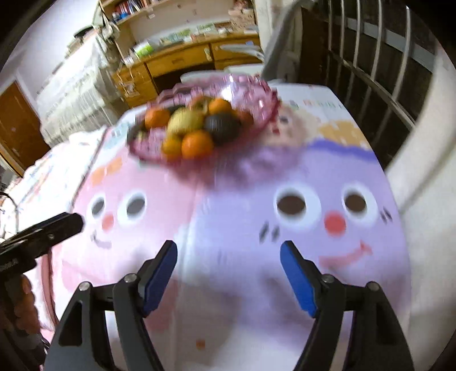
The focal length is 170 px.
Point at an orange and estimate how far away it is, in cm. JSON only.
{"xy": [197, 144], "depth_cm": 22.4}
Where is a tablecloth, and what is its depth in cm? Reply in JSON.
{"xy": [256, 285], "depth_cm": 17.8}
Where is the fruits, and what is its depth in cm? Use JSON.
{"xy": [193, 128], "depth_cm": 24.3}
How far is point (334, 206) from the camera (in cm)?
20.7
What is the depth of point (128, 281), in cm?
6.8
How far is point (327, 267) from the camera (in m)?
0.171
